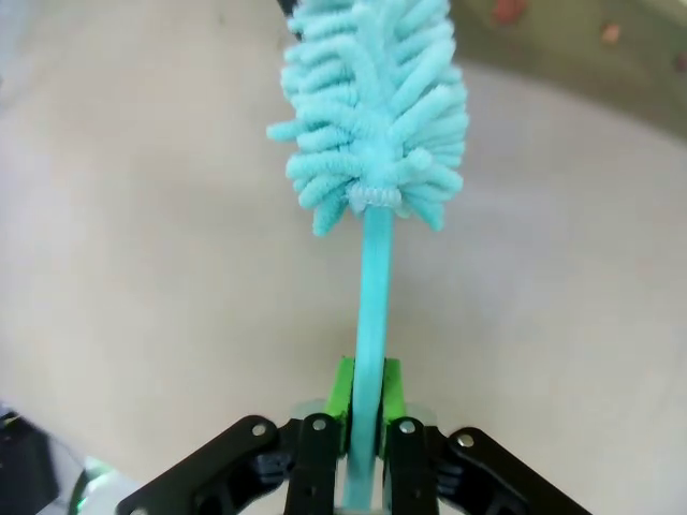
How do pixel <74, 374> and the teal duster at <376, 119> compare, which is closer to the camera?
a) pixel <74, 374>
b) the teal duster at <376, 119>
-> b
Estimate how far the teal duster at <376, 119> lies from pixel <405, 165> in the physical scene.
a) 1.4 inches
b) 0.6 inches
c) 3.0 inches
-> b
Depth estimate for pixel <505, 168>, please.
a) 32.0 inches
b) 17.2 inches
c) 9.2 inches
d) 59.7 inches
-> c
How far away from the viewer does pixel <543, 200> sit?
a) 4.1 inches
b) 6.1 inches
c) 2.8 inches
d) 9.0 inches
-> d
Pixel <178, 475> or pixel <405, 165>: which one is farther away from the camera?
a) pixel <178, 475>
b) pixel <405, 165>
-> b
